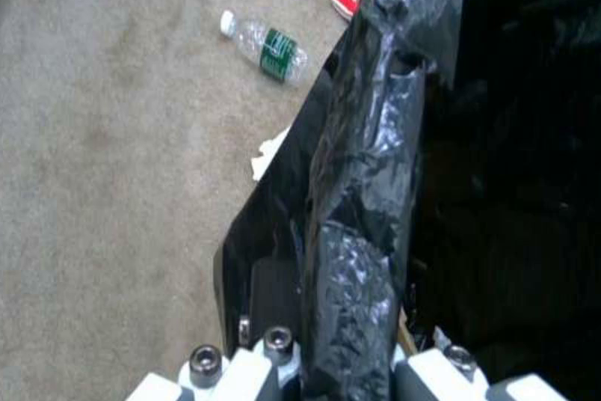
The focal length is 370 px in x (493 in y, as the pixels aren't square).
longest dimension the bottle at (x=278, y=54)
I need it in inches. Roughly 6.6 inches.
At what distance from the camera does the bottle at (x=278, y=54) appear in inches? Roughly 26.1 inches.
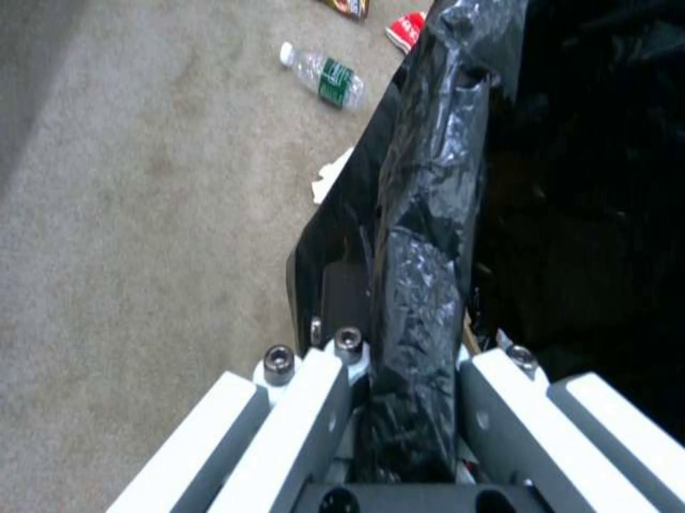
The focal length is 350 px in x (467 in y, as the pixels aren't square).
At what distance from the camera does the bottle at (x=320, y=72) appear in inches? Roughly 26.5 inches.
